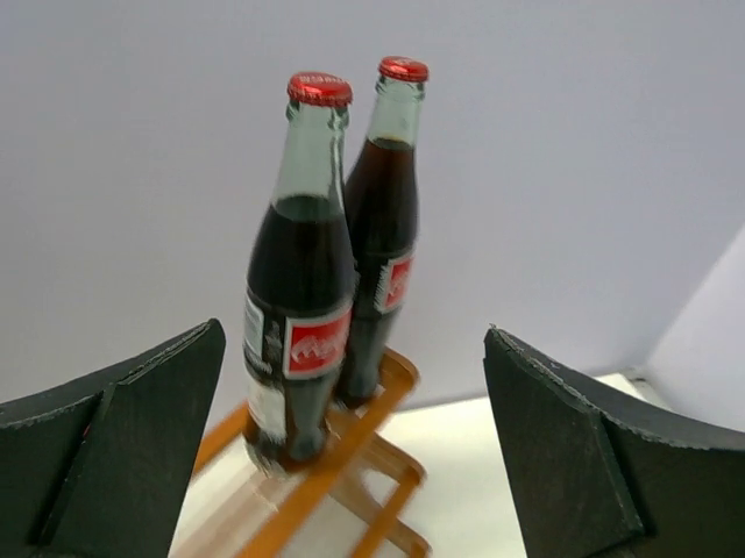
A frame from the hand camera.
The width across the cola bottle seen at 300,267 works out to 5.7 centimetres.
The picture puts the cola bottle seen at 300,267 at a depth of 23.4 centimetres.
